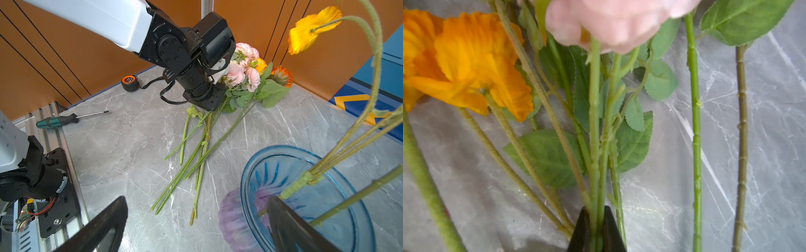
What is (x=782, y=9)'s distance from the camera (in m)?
0.10

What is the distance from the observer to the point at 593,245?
66mm

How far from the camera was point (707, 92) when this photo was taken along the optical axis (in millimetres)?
142

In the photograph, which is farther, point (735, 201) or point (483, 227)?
point (735, 201)

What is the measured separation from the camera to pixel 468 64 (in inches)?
2.92

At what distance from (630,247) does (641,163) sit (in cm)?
6.0

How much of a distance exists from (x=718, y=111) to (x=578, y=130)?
0.12 meters

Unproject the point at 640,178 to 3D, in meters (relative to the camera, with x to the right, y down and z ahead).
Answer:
(0.028, 0.038, 0.129)

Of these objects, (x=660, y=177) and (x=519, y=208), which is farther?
(x=660, y=177)

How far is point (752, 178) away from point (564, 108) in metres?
0.17

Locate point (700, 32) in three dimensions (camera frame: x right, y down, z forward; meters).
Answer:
(0.081, -0.075, 0.141)

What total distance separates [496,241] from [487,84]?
9.7 cm

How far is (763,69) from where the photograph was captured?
156mm

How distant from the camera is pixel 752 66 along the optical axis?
15.3 cm

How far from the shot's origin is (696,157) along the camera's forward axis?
0.456 ft

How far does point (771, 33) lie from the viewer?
15.8 centimetres

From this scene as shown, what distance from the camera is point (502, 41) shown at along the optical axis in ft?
0.27

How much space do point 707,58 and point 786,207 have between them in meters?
0.15

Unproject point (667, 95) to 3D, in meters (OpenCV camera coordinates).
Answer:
(0.047, -0.022, 0.126)

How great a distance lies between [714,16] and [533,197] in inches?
6.39

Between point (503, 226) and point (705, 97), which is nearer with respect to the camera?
point (503, 226)
